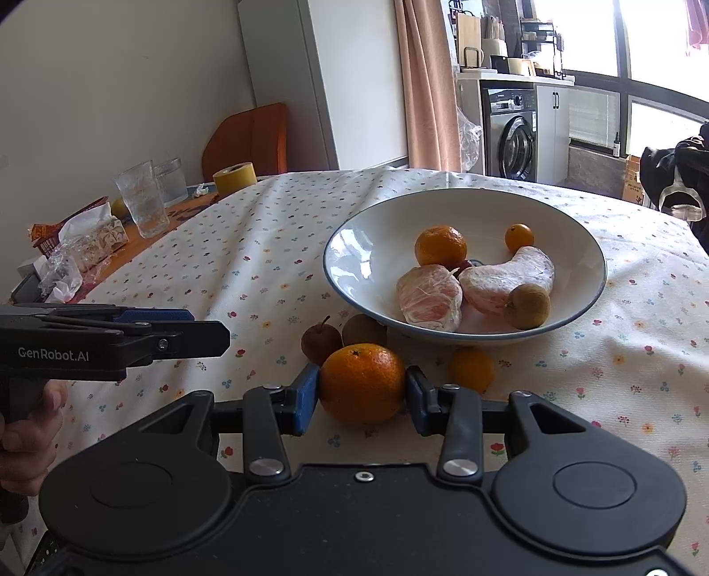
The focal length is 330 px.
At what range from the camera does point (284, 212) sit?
42.9 cm

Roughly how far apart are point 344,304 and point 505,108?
1.697 m

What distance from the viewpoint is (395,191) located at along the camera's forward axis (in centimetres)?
42.1

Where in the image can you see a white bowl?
[355,284]

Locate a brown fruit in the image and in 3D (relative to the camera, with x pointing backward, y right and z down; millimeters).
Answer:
(364, 330), at (-191, 0, 22)

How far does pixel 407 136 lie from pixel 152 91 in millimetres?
1039

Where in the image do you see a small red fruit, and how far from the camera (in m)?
[320, 344], 0.194 m

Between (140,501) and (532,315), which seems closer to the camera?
(140,501)

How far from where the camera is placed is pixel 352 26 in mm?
821

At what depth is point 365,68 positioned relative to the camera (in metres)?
0.924

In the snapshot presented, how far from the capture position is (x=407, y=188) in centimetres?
43.4

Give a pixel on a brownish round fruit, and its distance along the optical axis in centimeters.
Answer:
[527,306], 15.9 centimeters

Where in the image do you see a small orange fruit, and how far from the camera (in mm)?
[472,368], 160 mm

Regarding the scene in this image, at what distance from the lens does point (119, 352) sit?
0.100 meters

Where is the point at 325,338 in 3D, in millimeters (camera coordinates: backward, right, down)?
(-194, -23, 27)

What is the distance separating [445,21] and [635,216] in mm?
1116

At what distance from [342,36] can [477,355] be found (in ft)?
3.552

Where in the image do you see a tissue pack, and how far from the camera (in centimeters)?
[93, 235], 43.1 centimeters

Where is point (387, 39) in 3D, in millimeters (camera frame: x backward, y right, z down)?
(-916, 84, -898)

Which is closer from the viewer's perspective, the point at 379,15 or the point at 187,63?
the point at 379,15

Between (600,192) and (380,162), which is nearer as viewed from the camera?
(380,162)

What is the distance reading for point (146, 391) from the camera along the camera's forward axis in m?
0.196

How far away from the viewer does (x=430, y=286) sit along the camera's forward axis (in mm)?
198
